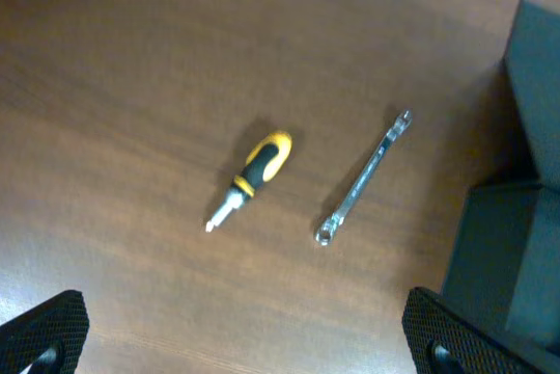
the yellow-and-black screwdriver at (266, 159) left/right of gripper: right
the silver wrench at (326, 232) distance from viewpoint: 0.35 m
the silver wrench at (326, 232) left-right offset relative to the gripper: 0.08 m to the right
the yellow-and-black screwdriver at (266, 159) along-axis offset from the jaw tips: 0.23 m
